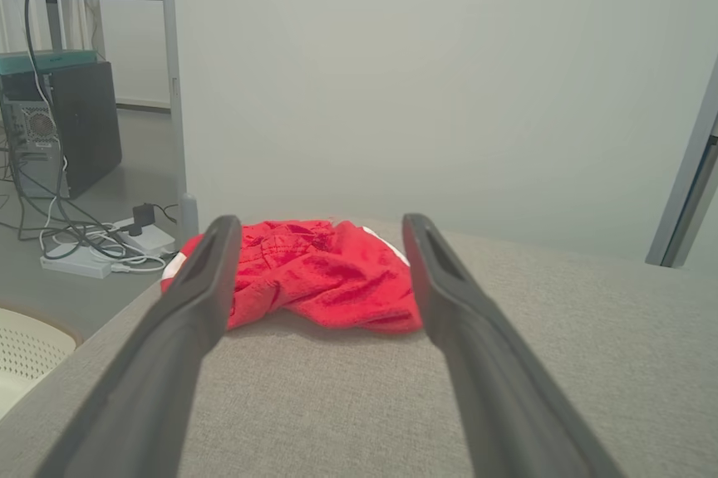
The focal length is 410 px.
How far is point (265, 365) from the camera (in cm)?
29.8
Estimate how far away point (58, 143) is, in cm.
141.6
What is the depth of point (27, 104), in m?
1.356
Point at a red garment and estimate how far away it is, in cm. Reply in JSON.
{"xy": [322, 271], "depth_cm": 33.2}
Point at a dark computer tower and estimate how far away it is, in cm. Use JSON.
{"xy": [79, 86], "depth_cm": 152.9}
